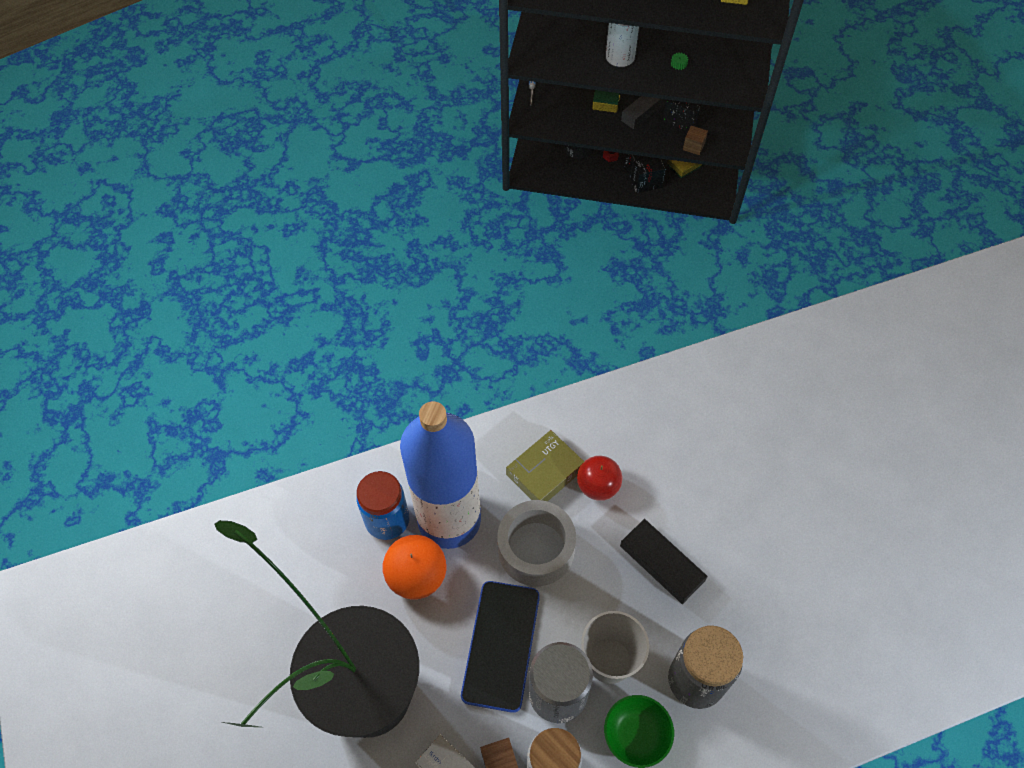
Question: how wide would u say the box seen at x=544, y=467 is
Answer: 9 centimetres

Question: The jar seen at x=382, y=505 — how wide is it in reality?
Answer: 6 centimetres

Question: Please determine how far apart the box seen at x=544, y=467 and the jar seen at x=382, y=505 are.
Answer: 24 centimetres

